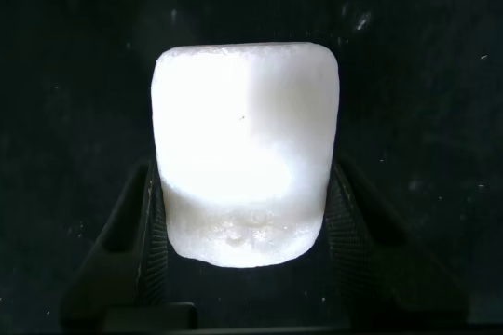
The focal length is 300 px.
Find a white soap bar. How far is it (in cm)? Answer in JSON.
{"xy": [245, 97], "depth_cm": 9.2}
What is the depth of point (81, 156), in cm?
13.8
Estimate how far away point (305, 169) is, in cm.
10.2
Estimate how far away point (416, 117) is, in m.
0.14
